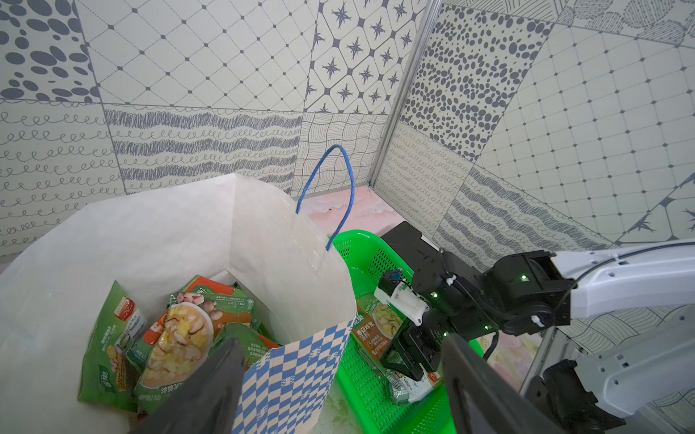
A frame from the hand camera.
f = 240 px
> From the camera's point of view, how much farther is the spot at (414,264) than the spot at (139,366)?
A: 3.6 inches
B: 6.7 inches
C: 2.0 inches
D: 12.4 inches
D
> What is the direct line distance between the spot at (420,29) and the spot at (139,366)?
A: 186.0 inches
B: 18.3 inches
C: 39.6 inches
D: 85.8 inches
C
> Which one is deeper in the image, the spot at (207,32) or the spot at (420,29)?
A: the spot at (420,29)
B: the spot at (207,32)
A
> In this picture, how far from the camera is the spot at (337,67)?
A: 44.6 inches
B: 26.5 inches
B
